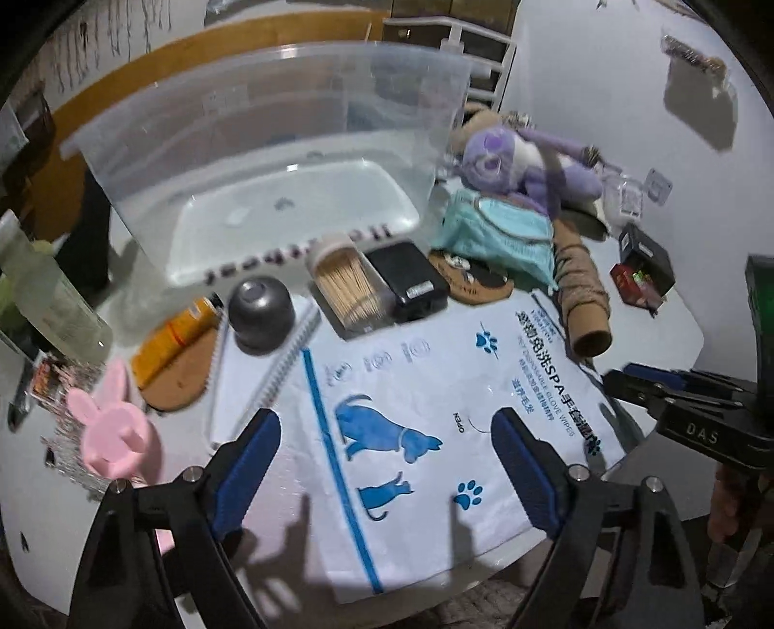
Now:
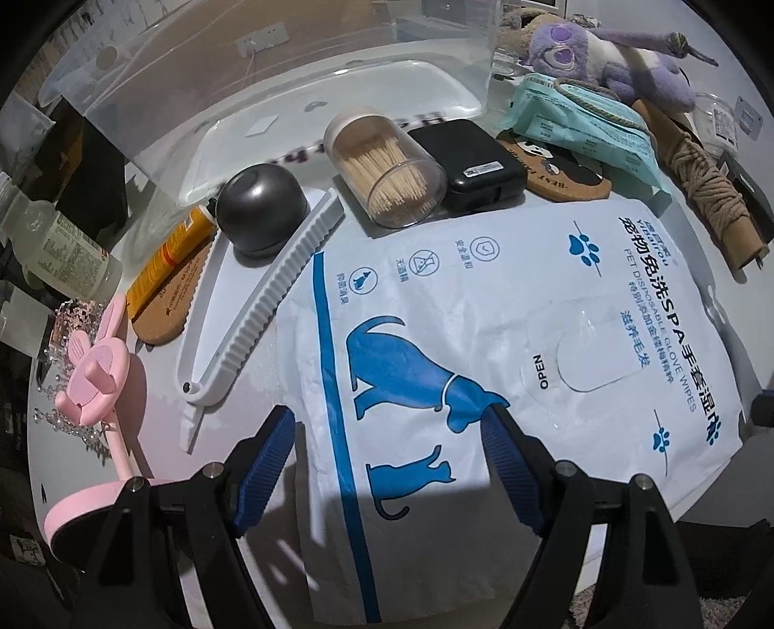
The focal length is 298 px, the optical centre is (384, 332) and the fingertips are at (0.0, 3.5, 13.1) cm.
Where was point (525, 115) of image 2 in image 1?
[452, 237]
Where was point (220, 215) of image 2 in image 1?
[232, 315]
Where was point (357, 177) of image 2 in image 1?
[332, 293]
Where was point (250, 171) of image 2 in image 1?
[256, 283]
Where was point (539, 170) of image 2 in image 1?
[459, 281]
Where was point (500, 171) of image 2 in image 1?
[431, 291]
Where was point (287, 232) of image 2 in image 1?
[282, 332]
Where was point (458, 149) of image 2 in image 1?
[402, 273]
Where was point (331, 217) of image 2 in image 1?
[314, 322]
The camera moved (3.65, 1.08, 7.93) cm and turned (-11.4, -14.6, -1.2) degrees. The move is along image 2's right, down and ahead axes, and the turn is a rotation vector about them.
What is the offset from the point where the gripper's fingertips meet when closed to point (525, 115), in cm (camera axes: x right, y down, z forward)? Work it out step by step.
Same point in image 1: (452, 237)
Lens distortion: too large to triangulate
Depth ≈ 16.1 cm
Right of the camera ≈ 10.6 cm
Down from the camera ≈ -16.3 cm
Offset = (right, down, depth) - fingertips = (10.6, -16.3, 16.1) - (0.0, 3.5, 13.1) = (10.6, -19.8, 3.0) cm
Is that point where the fingertips would close? no
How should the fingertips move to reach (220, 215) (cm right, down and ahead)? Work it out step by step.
Same point in image 1: (232, 315)
Lens distortion: too large to triangulate
Depth ≈ 14.6 cm
Right of the camera ≈ -9.7 cm
Down from the camera ≈ -6.9 cm
Offset = (right, down, depth) - fingertips = (-9.7, -6.9, 14.6) - (0.0, 3.5, 13.1) = (-9.7, -10.4, 1.5) cm
Is that point where the fingertips would close? no
